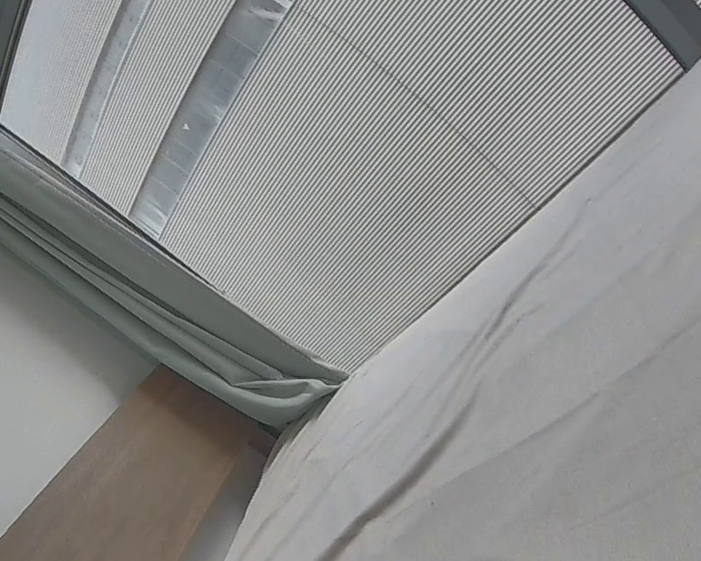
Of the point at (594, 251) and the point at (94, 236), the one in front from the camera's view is the point at (594, 251).
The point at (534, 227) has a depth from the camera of 39.0 inches.
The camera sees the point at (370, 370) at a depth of 47.9 inches.
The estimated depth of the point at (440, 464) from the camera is 23.0 inches.
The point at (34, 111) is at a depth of 53.8 inches.
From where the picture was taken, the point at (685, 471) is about 11.5 inches away.
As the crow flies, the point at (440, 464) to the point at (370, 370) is 25.0 inches.
